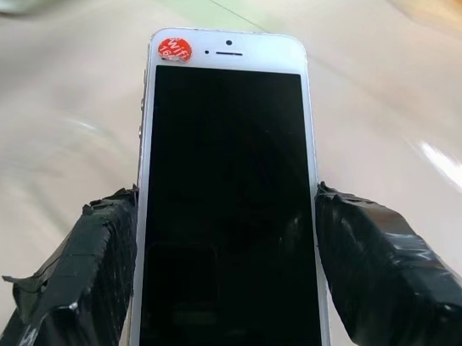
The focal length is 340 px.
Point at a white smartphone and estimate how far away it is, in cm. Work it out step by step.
Pixel: (228, 203)
Edges: (139, 203), (313, 203)
Span in pixels = 313 - 139 = 174 px
True span ≈ 5.1 cm
Distance from the camera = focal length · true span / span in pixels = 340 · 5.1 / 174 = 10.0 cm
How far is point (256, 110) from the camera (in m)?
0.109
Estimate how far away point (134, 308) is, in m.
0.090
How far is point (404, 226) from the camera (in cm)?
6.8
